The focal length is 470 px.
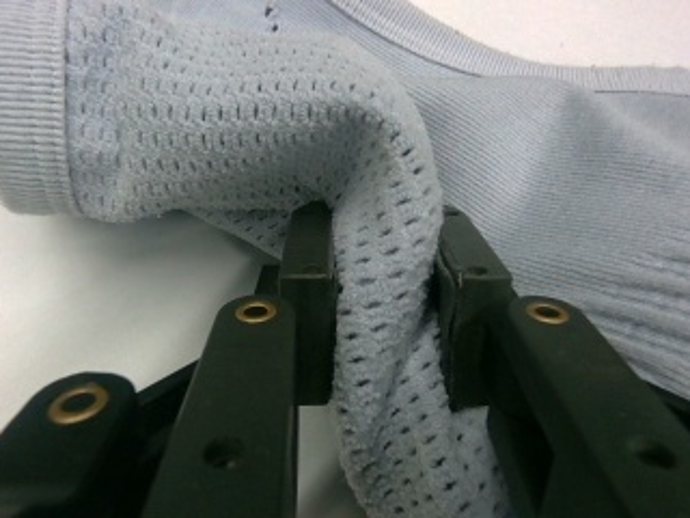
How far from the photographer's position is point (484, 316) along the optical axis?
80mm

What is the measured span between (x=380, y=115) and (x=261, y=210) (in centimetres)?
3.6

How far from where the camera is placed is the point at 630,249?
0.106 meters

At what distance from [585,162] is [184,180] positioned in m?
0.100

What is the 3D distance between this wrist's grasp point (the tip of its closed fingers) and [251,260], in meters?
0.027

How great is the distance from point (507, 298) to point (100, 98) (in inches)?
3.20

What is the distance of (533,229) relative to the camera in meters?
0.118

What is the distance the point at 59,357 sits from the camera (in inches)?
4.08

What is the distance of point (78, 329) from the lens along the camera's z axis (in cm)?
10.7

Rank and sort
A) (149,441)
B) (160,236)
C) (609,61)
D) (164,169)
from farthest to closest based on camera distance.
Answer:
(609,61), (160,236), (164,169), (149,441)

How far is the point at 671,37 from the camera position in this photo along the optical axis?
194 mm

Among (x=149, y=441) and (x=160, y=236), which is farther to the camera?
(x=160, y=236)

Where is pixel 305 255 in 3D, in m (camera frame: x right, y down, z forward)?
(-0.007, -0.001, 0.084)

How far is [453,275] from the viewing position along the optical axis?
0.081 metres

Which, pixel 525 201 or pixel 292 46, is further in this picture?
pixel 525 201

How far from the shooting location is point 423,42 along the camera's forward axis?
15.4cm

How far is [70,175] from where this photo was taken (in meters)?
0.087

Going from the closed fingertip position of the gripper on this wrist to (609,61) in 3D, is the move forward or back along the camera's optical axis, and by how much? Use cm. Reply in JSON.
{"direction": "forward", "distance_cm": 7.3}

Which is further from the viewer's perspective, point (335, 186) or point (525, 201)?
point (525, 201)

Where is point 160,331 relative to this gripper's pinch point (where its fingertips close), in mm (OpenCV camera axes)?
(-47, 21, 1)

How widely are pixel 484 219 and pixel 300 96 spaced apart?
59 mm

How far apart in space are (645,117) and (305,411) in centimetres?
12.3

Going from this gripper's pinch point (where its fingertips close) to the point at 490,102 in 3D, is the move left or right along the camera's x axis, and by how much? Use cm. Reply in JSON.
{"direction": "right", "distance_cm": 3.6}

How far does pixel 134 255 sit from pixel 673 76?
16.3cm

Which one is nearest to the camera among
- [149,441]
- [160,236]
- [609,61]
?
[149,441]

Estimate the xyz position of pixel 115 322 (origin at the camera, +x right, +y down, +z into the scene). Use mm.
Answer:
(-54, 15, 109)

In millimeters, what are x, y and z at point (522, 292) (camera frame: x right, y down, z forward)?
(42, 8, 111)
